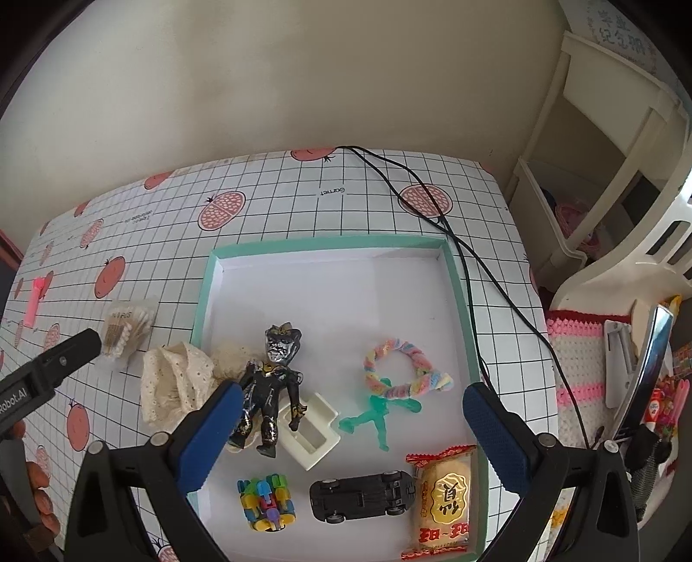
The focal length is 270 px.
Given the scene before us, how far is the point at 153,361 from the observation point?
0.549 feet

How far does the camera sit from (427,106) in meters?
0.316

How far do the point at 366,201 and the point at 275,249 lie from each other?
0.128 m

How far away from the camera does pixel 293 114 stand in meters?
0.341

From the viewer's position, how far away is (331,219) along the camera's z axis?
287 mm

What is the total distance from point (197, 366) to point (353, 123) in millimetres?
406

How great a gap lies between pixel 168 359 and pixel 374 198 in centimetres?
27.3

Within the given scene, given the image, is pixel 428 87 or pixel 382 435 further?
pixel 428 87

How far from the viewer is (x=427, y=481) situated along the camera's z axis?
156mm

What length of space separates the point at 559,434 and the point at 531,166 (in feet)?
1.398

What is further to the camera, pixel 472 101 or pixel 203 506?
pixel 472 101

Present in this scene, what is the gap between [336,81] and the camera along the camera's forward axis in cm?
29.0

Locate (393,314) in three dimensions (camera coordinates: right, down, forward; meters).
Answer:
(0.038, 0.008, 0.236)

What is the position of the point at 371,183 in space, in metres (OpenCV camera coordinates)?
(0.027, -0.154, 0.314)

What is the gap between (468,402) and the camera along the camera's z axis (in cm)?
9.7

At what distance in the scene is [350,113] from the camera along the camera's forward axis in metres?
0.341

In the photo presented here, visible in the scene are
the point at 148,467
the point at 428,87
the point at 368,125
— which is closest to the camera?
the point at 148,467
